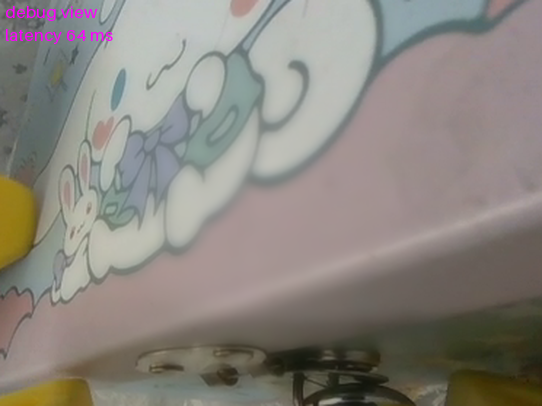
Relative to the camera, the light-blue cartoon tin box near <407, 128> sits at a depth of 4.4 cm.
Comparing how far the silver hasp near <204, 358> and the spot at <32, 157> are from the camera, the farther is the spot at <32, 157>.
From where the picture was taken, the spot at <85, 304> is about 8.0 cm away.
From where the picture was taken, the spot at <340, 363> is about 8.2 cm away.
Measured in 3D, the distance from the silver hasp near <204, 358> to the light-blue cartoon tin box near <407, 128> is 4.6 cm.
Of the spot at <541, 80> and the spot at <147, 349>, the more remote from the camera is the spot at <147, 349>.
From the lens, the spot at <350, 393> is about 8.4 cm away.
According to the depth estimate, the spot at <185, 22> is 7.8 cm from the camera.
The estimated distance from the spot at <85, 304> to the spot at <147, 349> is 1.4 cm.
